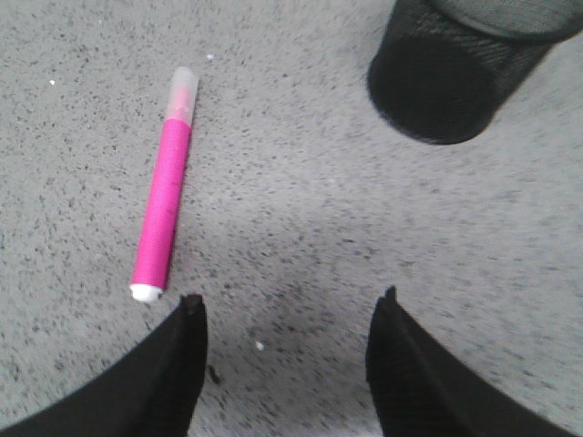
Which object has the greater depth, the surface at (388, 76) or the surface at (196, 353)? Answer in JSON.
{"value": "surface at (388, 76)"}
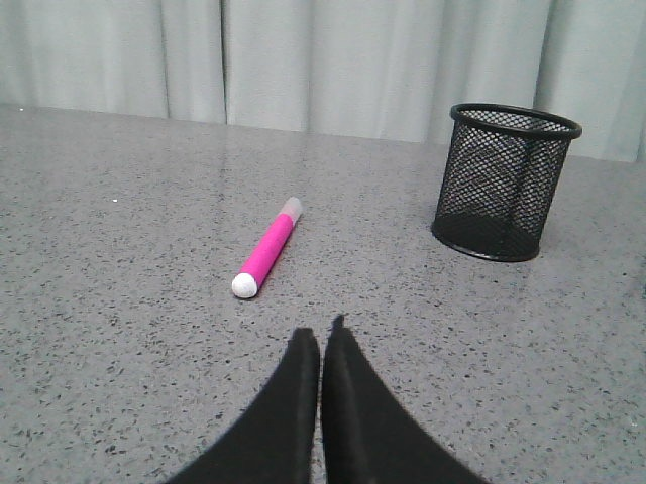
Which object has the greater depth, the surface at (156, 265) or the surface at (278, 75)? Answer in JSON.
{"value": "surface at (278, 75)"}
